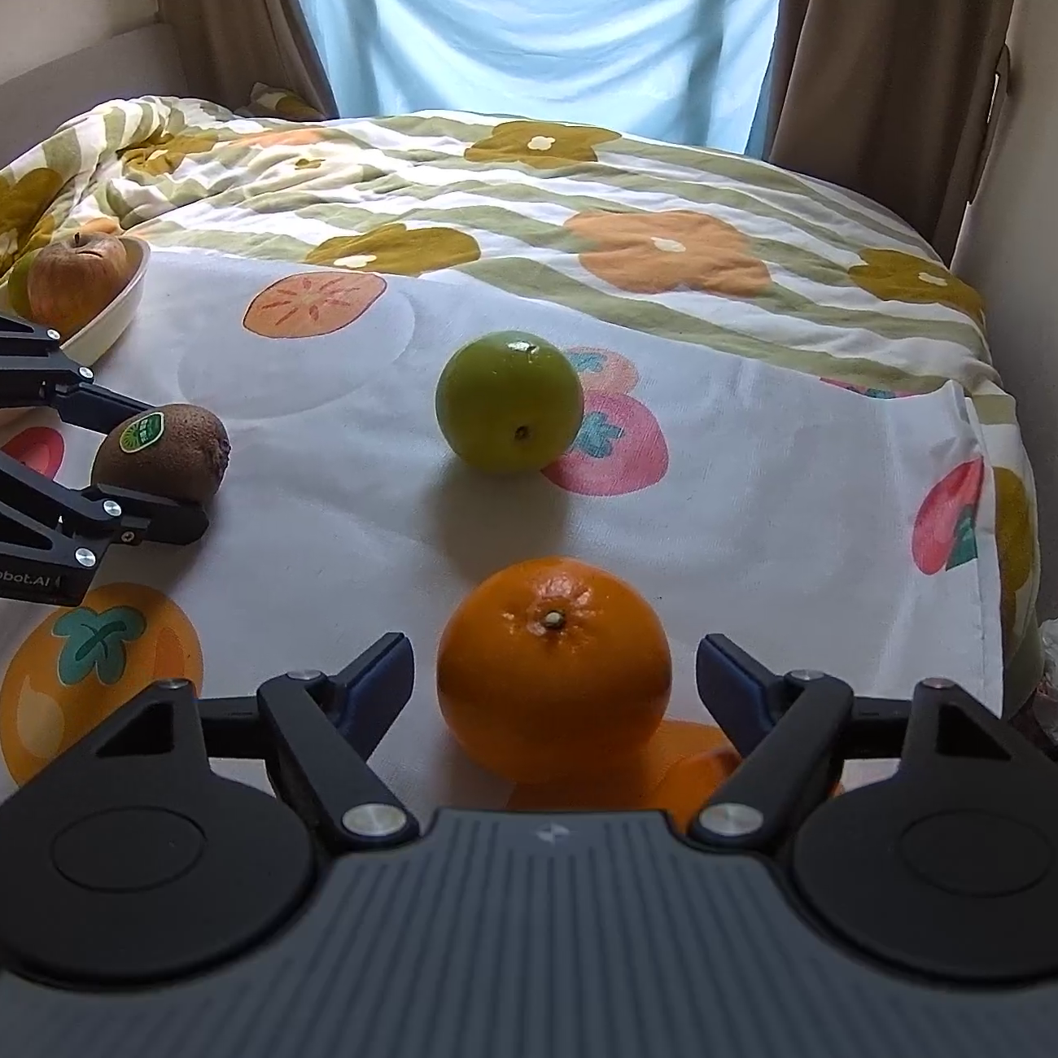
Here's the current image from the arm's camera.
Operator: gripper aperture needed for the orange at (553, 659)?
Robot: 0.051 m
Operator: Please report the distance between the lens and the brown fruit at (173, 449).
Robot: 0.193 m
